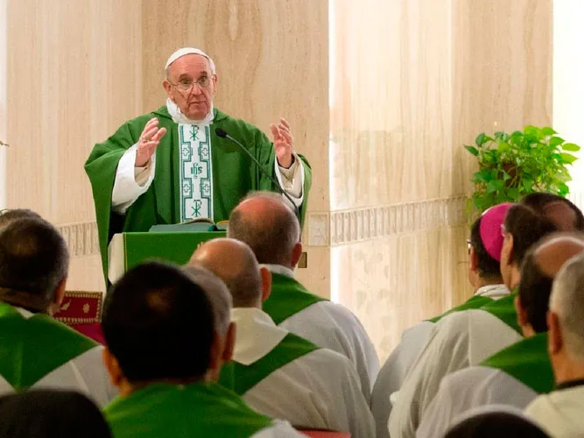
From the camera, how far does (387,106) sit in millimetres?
19207

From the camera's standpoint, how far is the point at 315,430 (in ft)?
24.6

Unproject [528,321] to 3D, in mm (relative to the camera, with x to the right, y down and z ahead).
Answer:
(584, 252, 6425)

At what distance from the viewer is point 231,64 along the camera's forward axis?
17.9m

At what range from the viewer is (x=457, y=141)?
21.6 m

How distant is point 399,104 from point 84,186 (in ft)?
9.94

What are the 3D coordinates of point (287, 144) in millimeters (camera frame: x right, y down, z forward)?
(-22, -370, 12852)

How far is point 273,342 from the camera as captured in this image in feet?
24.7

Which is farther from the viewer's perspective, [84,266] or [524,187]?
[524,187]

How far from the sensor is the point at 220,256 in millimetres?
7187

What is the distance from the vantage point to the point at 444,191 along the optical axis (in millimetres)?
21272

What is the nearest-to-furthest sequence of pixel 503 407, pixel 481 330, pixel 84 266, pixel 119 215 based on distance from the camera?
pixel 503 407, pixel 481 330, pixel 119 215, pixel 84 266

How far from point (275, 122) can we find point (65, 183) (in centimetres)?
155

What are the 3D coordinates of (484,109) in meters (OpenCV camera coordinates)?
(1.63, -0.92, 22.06)

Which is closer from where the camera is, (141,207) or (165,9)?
(141,207)

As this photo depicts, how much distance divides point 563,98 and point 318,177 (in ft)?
21.4

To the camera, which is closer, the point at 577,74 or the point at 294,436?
the point at 294,436

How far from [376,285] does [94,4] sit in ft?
9.92

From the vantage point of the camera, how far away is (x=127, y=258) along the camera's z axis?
10895mm

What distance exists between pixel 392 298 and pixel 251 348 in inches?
473

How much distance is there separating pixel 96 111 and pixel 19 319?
1078 centimetres

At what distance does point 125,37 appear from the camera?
1829 centimetres

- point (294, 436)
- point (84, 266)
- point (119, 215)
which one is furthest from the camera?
point (84, 266)
